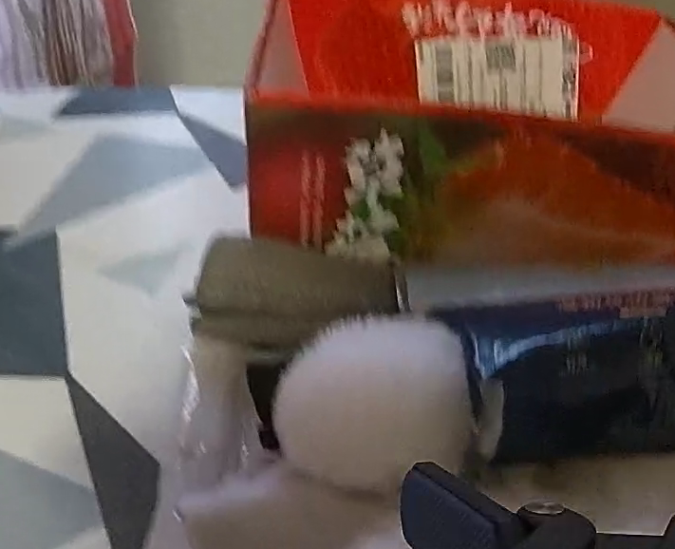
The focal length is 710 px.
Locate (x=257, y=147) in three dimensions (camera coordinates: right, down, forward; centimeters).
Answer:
(-3.7, -6.0, 33.1)

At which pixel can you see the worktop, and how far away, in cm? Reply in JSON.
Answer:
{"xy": [12, 269], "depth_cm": 40.9}

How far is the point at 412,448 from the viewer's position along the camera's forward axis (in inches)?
9.10

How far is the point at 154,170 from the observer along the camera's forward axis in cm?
50.8

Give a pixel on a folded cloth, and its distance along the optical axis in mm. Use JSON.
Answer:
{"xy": [278, 288], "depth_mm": 346}

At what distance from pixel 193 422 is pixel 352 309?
0.312ft

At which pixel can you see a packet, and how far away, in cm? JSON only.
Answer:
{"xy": [629, 383], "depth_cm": 22.6}

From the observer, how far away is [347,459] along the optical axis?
23.2 cm

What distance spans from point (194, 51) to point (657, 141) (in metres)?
1.64

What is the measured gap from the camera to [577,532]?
0.308ft

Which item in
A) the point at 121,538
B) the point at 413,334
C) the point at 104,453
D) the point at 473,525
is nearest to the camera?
the point at 473,525

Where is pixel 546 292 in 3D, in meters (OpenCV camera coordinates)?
(0.092, 0.007, 0.302)

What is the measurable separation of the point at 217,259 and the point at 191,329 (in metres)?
0.06

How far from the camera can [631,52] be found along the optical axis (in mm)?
515

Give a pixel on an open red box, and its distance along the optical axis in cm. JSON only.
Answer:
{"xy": [515, 174], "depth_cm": 33.5}

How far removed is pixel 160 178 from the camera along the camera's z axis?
19.62 inches

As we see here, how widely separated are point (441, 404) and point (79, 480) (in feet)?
0.56

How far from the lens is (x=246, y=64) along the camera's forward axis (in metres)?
1.81

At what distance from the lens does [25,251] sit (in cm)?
42.3

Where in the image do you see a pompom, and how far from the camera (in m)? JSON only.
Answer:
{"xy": [368, 402], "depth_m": 0.231}

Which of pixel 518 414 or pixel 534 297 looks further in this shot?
pixel 534 297

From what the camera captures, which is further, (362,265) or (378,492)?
(362,265)
